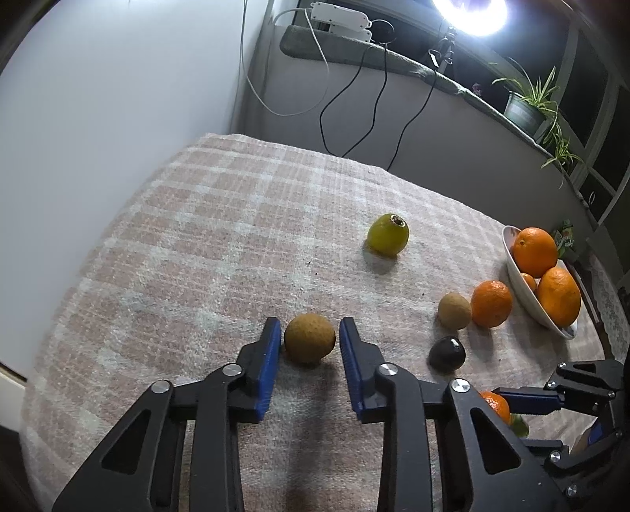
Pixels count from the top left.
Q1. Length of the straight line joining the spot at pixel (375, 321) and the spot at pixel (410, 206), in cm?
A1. Roughly 16.6 centimeters

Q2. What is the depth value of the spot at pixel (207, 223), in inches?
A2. Roughly 6.7 inches

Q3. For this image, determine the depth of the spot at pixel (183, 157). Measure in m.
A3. Roughly 0.222 meters

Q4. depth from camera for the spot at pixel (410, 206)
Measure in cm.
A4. Roughly 25.8 centimeters

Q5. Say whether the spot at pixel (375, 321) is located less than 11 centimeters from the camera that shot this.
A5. No

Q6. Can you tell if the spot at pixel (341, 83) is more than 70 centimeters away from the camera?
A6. No

